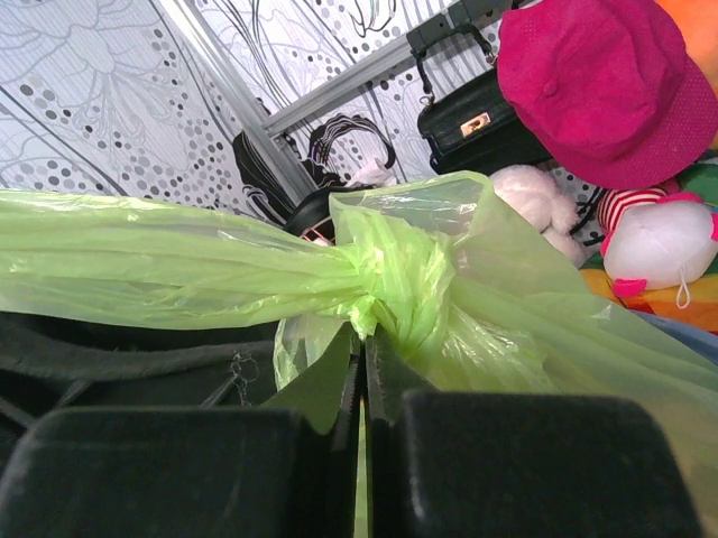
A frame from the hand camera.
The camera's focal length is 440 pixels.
For this image, is the surface at 176,178 less than 100 cm away from the camera?
[A] No
[B] Yes
[B]
Which has the larger distance to the camera, the surface at 40,157 or the surface at 550,135?
[A] the surface at 550,135
[B] the surface at 40,157
[B]
Of the surface at 664,231 and the surface at 604,275, which lies nearer to the camera?
[A] the surface at 664,231
[B] the surface at 604,275
[A]
the camera and the surface at 552,99 less than 60 cm apart?
[A] Yes
[B] No
[A]
Does the surface at 298,113 fall at a range of less than 33 cm from the camera?
[A] Yes
[B] No
[B]
How distant is the surface at 550,135 from the surface at 298,113?
[A] 106.2 cm
[B] 48.9 cm
[B]
